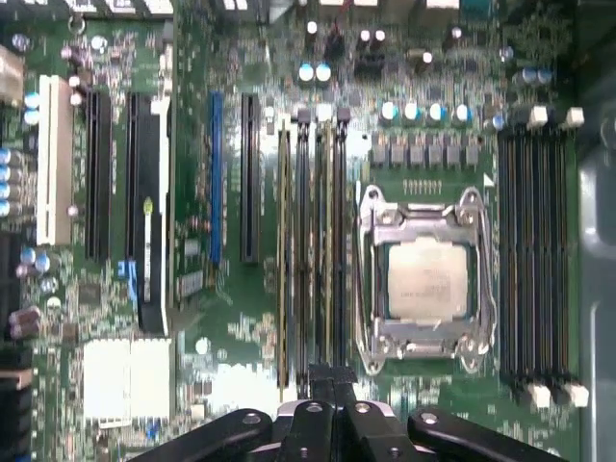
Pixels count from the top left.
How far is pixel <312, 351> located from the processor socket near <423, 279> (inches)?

Close to 2.8 inches.

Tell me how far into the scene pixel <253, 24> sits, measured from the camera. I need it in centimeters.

Close to 21.1 centimeters.

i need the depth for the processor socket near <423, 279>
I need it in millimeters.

Around 204 millimeters.

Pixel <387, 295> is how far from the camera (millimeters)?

About 205 millimeters from the camera.

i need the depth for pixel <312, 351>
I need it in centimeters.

Approximately 20.6 centimeters.

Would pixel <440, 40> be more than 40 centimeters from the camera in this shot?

nope

